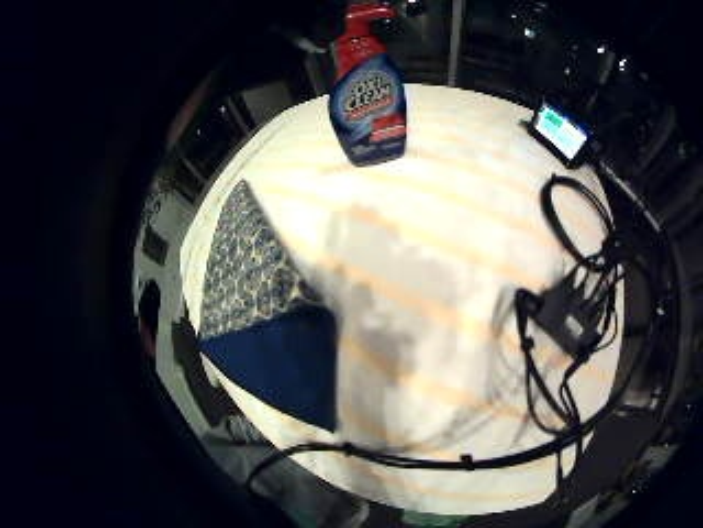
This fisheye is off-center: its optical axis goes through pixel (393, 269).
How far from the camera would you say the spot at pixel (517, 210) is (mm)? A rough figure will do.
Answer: 160 mm.
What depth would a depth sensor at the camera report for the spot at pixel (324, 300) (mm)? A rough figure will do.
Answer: 168 mm.
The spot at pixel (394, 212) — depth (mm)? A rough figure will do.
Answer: 184 mm.
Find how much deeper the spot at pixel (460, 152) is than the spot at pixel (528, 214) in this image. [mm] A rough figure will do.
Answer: 43 mm.
